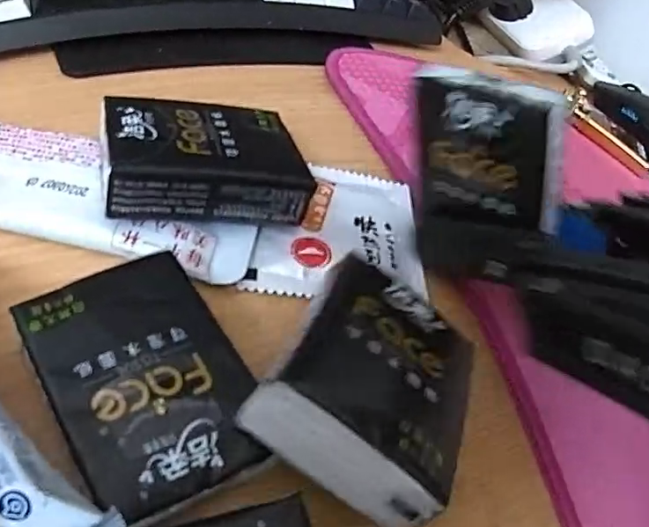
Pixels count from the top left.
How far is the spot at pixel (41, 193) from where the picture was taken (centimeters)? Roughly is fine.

16

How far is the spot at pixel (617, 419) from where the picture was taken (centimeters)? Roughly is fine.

18

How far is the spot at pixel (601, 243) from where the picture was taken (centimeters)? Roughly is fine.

16

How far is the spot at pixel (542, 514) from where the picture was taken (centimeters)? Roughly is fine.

15

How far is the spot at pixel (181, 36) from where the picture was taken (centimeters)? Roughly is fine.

25

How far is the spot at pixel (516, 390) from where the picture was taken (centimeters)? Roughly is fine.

17

